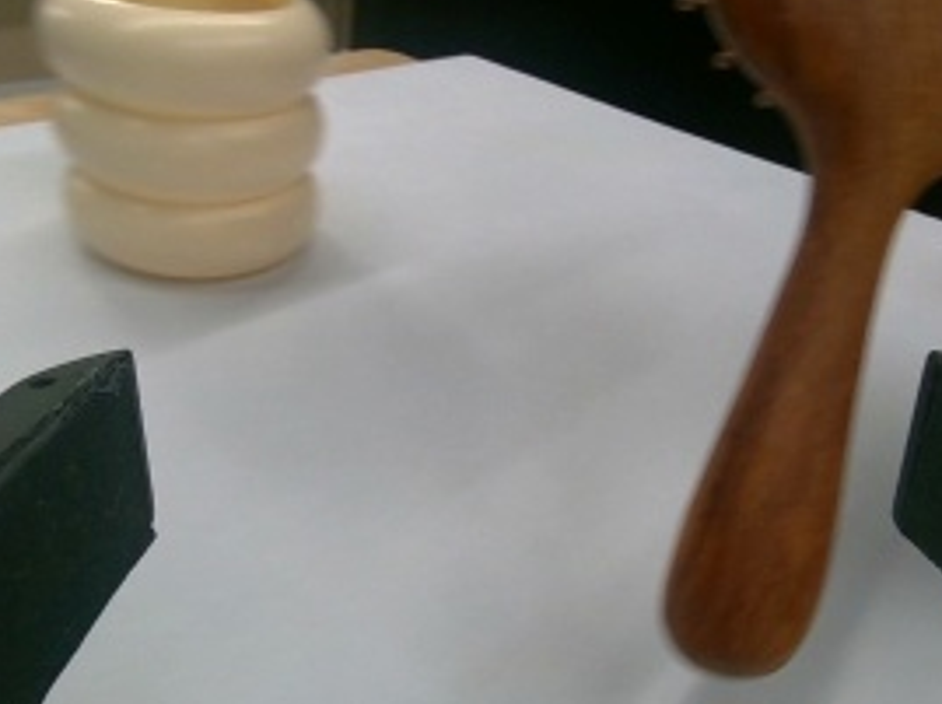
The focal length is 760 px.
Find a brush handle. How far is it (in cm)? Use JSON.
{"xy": [747, 572], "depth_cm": 13.6}
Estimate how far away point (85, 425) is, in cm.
7.8
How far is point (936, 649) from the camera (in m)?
0.208
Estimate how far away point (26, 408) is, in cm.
7.5
